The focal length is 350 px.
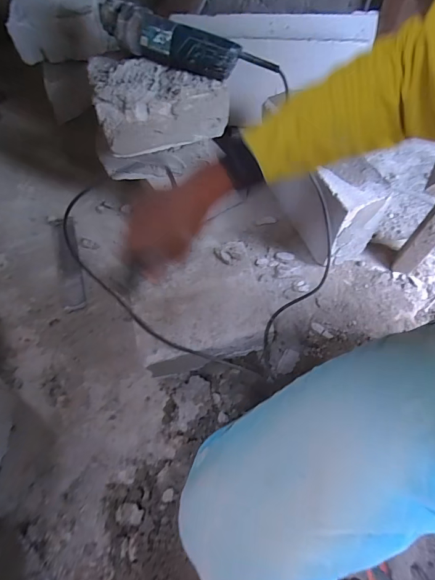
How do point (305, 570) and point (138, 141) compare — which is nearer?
point (305, 570)

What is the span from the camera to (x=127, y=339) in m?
0.719

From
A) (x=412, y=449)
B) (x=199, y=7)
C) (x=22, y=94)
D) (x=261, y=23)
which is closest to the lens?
(x=412, y=449)

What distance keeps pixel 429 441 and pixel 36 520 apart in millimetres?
586

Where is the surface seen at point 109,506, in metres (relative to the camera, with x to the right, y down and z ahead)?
(-0.173, 0.345, 0.584)

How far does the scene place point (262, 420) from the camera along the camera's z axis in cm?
32.4

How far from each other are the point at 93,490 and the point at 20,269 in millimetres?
506

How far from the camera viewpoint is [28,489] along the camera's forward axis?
0.599 meters

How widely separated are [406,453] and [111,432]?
498mm

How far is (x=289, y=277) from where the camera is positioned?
771mm

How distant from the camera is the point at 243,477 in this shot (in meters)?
0.287

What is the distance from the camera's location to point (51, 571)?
54.6 centimetres

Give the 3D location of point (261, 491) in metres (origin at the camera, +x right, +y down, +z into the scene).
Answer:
(0.033, 0.153, 0.279)

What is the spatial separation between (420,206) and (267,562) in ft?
2.754

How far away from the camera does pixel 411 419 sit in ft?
1.021

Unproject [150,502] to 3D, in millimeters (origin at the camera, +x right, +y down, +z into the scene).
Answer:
(-104, 326, 564)

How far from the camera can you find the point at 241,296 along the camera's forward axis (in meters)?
0.653

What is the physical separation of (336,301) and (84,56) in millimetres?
837

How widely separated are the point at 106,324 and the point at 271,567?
56.1cm

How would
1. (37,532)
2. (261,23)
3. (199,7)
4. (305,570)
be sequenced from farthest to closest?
(199,7) > (261,23) > (37,532) > (305,570)

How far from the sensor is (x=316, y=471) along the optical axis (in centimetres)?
28.8

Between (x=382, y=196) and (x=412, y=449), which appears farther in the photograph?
(x=382, y=196)

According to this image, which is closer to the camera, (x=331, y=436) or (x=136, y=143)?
(x=331, y=436)
